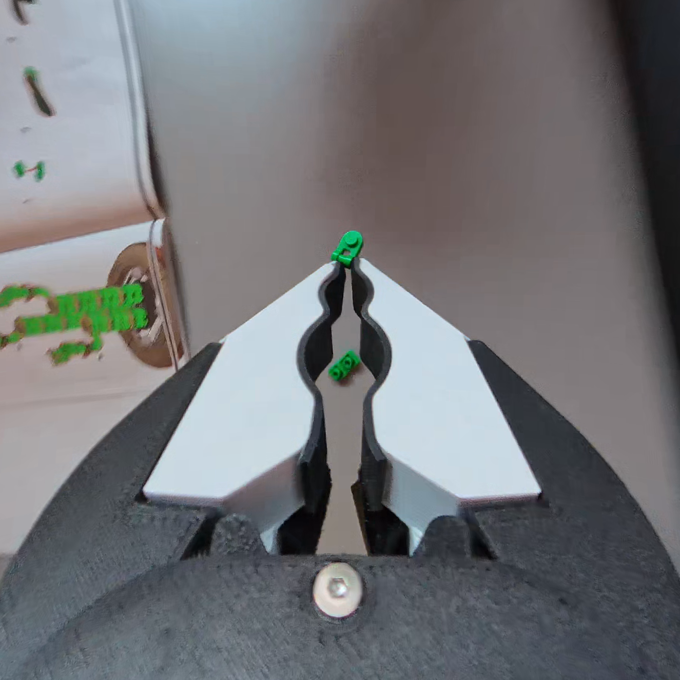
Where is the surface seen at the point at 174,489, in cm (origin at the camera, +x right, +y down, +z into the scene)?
(-2.6, 2.3, 6.9)

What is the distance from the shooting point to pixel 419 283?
205 millimetres

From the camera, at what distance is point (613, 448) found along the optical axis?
0.20 metres

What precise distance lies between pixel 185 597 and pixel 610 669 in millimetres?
48

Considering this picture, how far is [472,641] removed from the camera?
4.9 cm

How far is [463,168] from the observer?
0.19 metres

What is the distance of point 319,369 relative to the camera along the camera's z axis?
111 millimetres

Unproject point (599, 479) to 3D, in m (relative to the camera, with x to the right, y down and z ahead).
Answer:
(0.042, 0.022, 0.068)

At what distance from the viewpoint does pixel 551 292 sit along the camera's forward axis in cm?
19.1

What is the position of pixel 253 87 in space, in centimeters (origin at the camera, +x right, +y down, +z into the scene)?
(-4.6, -13.5, 20.8)

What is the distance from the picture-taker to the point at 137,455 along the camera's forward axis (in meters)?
0.07

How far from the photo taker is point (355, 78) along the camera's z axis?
0.20m

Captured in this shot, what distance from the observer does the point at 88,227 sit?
24.4 cm

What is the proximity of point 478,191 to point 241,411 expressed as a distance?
0.16 metres

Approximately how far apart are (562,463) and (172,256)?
0.732 feet
